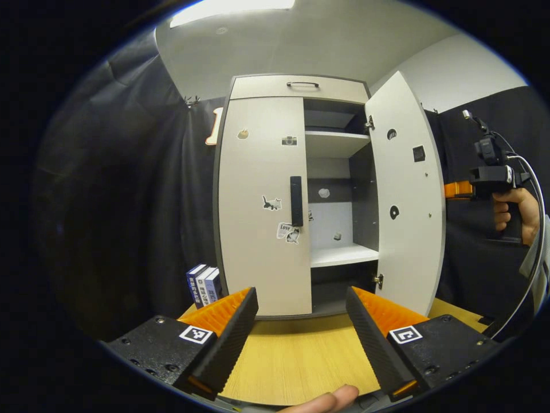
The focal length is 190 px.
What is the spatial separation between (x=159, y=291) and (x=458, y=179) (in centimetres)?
181.9

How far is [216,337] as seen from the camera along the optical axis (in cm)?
7.0

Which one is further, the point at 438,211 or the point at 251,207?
the point at 251,207

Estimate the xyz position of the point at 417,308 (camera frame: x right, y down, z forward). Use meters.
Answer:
(0.331, 0.285, 0.276)

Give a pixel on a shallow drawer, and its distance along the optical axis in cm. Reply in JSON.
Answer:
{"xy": [300, 88], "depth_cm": 51.5}

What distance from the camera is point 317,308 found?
0.54 m

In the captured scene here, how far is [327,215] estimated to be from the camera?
0.79 metres

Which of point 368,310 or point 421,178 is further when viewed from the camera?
point 421,178

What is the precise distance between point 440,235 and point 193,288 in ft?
2.56

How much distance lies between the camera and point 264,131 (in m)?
0.50

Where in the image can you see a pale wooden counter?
(297,361)

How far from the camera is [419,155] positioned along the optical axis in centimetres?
29.2

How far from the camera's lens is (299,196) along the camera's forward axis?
461mm

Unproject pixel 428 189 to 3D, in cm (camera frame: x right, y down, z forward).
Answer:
(31.1, -4.3, 27.8)

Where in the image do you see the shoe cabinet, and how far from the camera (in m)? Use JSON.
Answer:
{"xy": [303, 195], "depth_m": 0.490}

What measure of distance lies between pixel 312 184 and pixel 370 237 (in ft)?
1.20

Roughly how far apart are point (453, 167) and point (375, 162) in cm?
83.2

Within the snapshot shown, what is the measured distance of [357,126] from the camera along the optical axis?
2.009ft

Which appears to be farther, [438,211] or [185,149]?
[185,149]

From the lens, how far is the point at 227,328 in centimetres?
8.2

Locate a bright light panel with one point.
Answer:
[231, 8]
